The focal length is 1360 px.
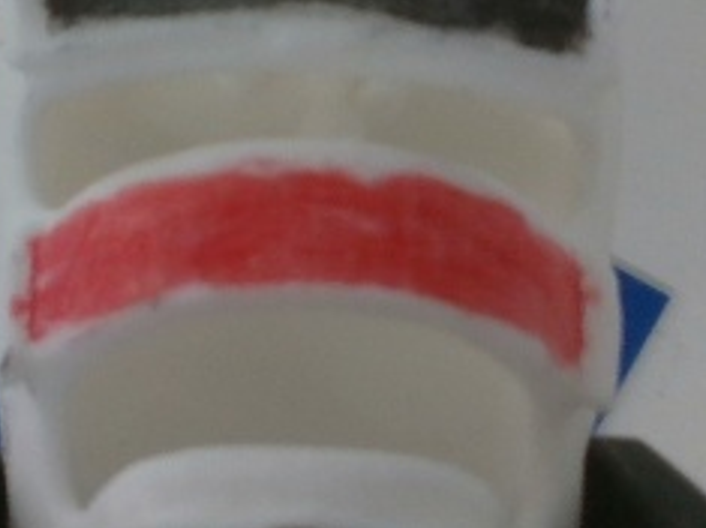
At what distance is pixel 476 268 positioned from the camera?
10.3 cm

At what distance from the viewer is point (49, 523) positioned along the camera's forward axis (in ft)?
0.32

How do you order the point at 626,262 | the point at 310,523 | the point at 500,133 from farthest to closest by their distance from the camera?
the point at 626,262 → the point at 500,133 → the point at 310,523

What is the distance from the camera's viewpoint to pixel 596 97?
237 millimetres

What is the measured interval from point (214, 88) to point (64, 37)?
12 mm

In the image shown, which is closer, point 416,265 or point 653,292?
point 416,265

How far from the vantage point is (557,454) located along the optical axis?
7.26 inches

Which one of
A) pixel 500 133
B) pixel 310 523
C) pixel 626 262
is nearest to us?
pixel 310 523

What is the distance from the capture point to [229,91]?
104mm

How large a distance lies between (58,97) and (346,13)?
0.02 metres

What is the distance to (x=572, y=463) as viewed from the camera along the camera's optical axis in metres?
0.18

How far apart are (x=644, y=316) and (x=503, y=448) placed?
0.501ft

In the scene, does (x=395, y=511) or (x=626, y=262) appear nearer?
(x=395, y=511)

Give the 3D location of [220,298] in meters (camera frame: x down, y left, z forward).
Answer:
(0.002, 0.009, 0.097)

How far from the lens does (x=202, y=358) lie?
9.8 centimetres

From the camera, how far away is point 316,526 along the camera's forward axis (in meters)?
0.09

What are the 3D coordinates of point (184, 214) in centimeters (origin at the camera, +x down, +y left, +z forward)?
(-0.4, 1.2, 9.8)

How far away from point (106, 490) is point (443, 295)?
1.10 inches

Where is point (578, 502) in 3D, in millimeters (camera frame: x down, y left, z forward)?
(19, -18, 116)

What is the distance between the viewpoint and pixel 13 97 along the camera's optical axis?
0.11 meters

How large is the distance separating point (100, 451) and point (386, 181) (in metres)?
0.03

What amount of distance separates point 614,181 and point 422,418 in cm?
15.4

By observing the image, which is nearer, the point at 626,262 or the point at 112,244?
the point at 112,244
